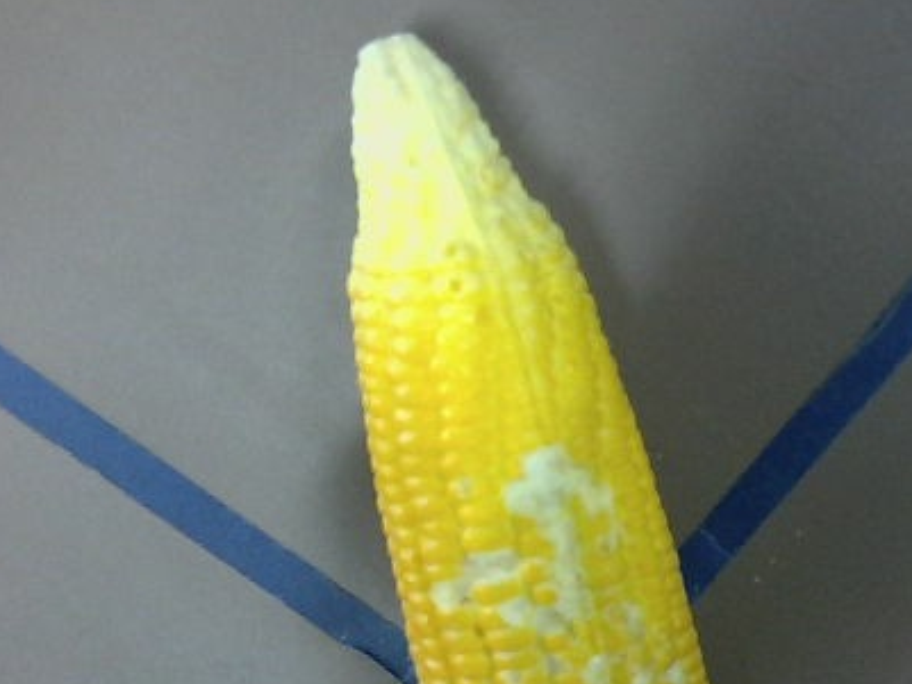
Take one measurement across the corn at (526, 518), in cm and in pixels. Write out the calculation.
True size: about 4.2 cm
Opposite edges: (390, 553), (655, 486)
Apparent size = sqrt((655 - 390)^2 + (553 - 486)^2) = 273 px
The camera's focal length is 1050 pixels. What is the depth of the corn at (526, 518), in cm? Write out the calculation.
Distance from the camera = focal length * true size / apparent size = 1050 * 4.2 / 273 = 16.2 cm
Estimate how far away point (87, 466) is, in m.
0.184
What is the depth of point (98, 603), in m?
0.192
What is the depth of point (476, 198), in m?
0.152
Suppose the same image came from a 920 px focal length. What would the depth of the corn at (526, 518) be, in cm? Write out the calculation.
Distance from the camera = focal length * true size / apparent size = 920 * 4.2 / 273 = 14.2 cm
